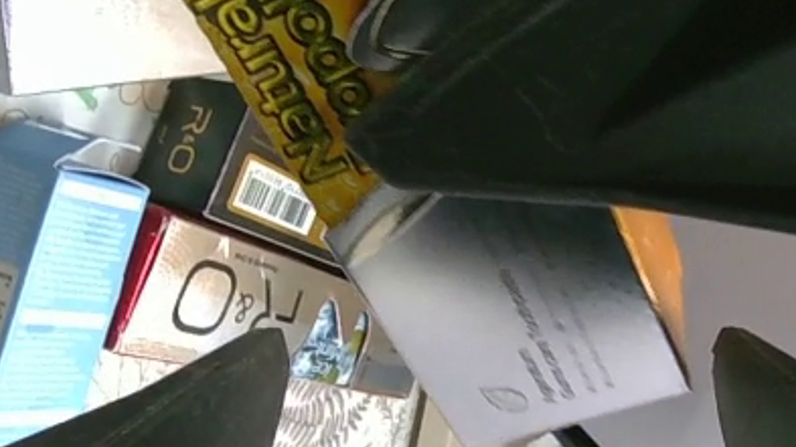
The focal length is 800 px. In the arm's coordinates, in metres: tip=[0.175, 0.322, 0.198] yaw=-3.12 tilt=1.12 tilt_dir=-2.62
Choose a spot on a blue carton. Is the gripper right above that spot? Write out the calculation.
Blue carton: pixel (45, 227)
Spot straight below the gripper: (495, 339)
Offset right in the picture ≈ 0.002 m
Offset up in the picture ≈ -0.009 m (measured parallel to the ground, though from here the point appears above the landing spot)
Picture right, in the arm's axes = (cos(yaw), sin(yaw)) = (cos(-3.12), sin(-3.12)) = (-1.000, -0.022)
Picture up, in the arm's axes = (-sin(yaw), cos(yaw)) = (0.022, -1.000)
Move = offset right · picture right + offset up · picture up = 0.002 · (-1.000, -0.022) + (-0.009) · (0.022, -1.000) = (-0.002, 0.009) m
Target = tip + move = (0.175, 0.322) + (-0.002, 0.009) = (0.173, 0.331) m
Distance to move = √((-0.002)² + 0.009²) = 0.009 m
Lined up (within 0.02 m)? 0.009 < 0.02, so yes
